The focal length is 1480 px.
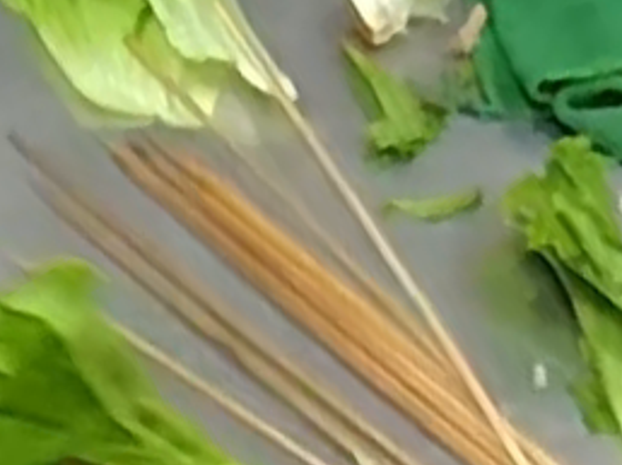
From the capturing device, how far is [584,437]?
474 mm

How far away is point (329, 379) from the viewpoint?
0.487 m

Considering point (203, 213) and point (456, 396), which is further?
point (203, 213)

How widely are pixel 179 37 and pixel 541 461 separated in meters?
0.203

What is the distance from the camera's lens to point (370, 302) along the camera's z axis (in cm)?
49.4

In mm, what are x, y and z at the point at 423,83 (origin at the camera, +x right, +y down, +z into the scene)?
(43, -58, 577)

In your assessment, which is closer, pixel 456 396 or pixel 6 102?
pixel 456 396

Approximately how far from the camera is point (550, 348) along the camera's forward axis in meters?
0.507

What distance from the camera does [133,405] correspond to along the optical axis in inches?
10.88

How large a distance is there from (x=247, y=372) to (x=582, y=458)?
108mm

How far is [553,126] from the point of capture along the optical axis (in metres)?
0.563

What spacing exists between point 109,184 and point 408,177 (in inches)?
4.33

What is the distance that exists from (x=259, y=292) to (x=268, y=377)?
0.032m

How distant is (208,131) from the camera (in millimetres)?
537

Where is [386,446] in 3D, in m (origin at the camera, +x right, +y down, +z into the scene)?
(0.023, 0.067, 0.469)

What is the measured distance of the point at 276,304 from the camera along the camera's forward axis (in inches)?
19.73

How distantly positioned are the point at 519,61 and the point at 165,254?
152 millimetres

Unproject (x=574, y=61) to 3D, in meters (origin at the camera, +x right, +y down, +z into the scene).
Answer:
(0.096, -0.062, 0.549)

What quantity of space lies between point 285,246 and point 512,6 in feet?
0.472

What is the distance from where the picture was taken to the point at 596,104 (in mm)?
569
